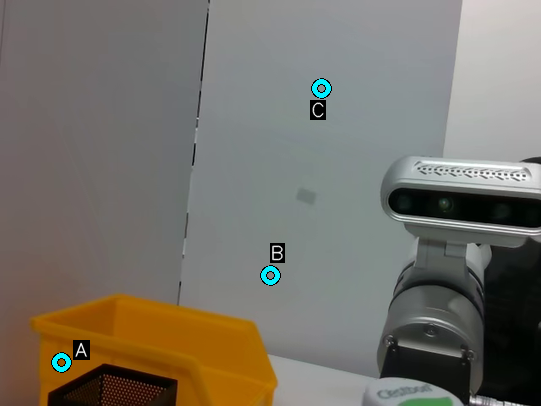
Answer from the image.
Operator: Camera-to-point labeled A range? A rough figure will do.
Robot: Approximately 50 centimeters
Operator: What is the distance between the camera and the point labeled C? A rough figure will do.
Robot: Approximately 82 centimeters
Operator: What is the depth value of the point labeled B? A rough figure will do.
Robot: Approximately 85 centimeters
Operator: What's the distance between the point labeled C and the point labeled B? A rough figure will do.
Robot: Approximately 31 centimeters
